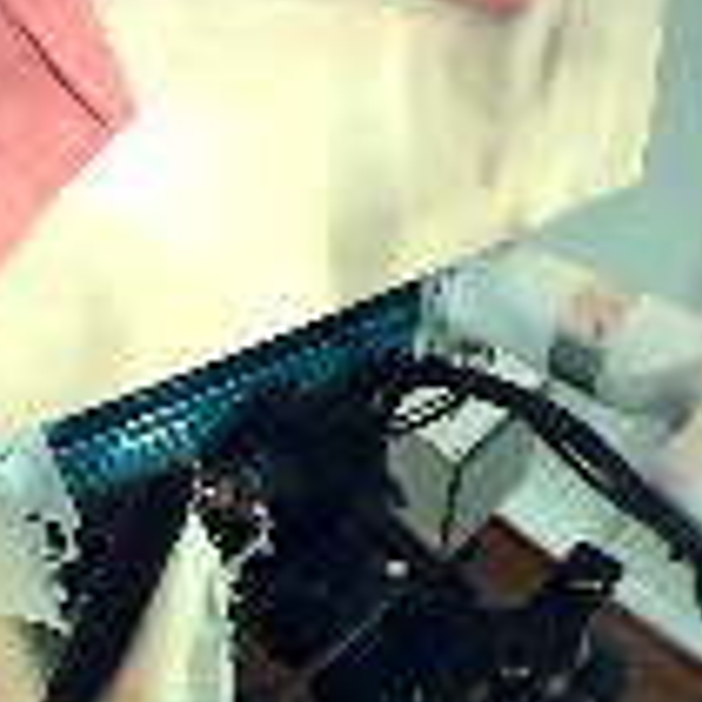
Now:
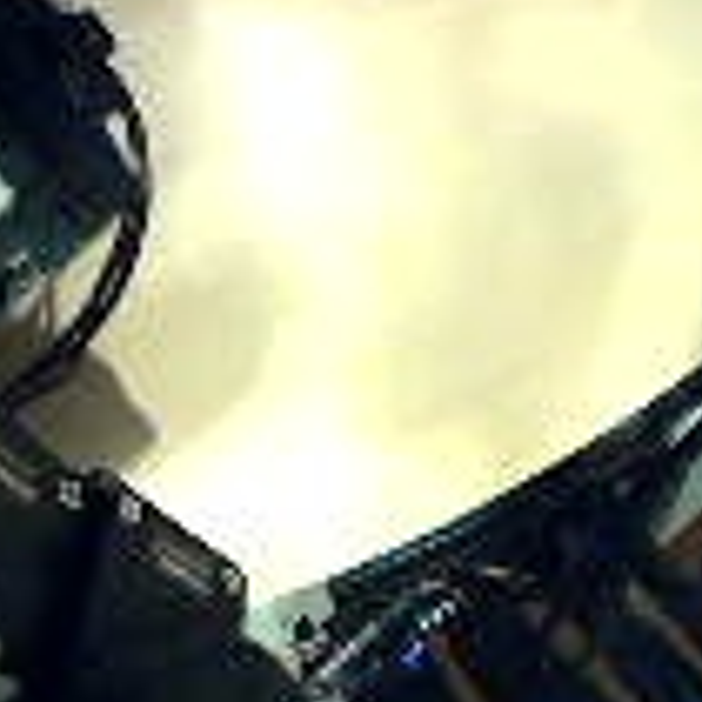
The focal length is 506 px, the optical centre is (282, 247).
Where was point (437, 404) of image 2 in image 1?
[99, 292]
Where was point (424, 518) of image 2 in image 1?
[109, 386]
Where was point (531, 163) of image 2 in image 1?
[141, 153]
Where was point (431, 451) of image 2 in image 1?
[101, 328]
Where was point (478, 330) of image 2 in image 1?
[118, 247]
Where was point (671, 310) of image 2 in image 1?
[284, 263]
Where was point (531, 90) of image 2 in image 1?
[138, 115]
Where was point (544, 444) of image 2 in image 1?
[194, 345]
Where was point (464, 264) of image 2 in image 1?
[103, 204]
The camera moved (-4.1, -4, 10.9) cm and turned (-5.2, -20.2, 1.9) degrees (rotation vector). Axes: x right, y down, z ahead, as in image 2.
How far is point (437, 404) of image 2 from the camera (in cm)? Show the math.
In image 1: (99, 292)
Lens distortion: too large to triangulate
Depth: about 12.5 cm
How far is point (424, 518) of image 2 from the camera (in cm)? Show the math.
In image 1: (109, 386)
Lens distortion: too large to triangulate
Depth: about 14.7 cm
